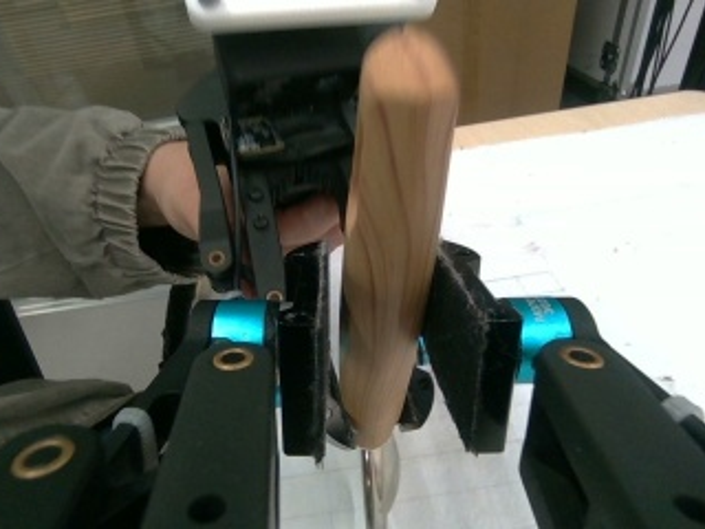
Prompt: Find the depth of the spot at <664, 221>. [cm] Roughly is fine.
Response: Roughly 37 centimeters from the viewpoint.

Prompt: What's the camera-distance offset of the spot at <516, 80> beyond the spot at <695, 148> in cm? Roughly is fine.
Response: Around 134 centimeters, I think.

Prompt: How far apart, point to point, are the spot at <653, 375> and the spot at <664, 221> in cm? Roughly is fine.
Response: Approximately 16 centimeters.

Prompt: Depth order question: does the spot at <120, 102> come after the spot at <653, 375> going away from the camera? Return a boolean.
Response: true

Prompt: what is distance between the spot at <316, 67> and the spot at <628, 378>
[cm] Roughly is fine.
Response: They're about 12 centimeters apart.

Prompt: Give an estimate of the distance between the spot at <695, 148> and the spot at <516, 80>. [cm] Roughly is fine.
Response: Roughly 149 centimeters.

